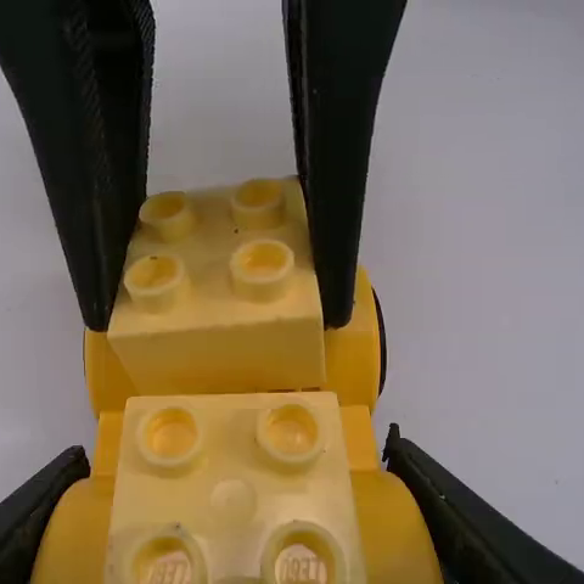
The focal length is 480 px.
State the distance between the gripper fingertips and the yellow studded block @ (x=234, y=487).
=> 1.3 in
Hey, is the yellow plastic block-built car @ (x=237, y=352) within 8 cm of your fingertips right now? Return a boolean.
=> true
